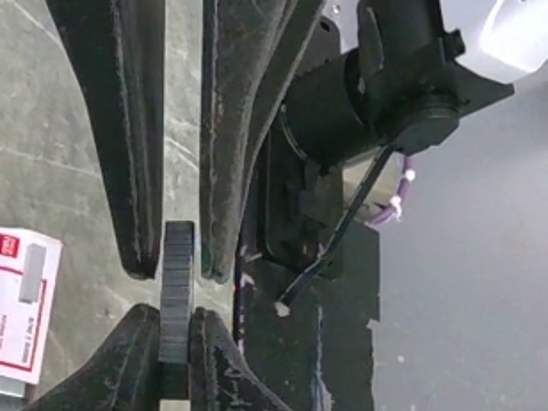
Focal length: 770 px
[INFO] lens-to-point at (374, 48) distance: 428 mm
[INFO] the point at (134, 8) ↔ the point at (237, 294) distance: 326 mm
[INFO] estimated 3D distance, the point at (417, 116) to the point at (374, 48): 44 mm
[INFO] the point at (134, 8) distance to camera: 131 mm
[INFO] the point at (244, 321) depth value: 444 mm
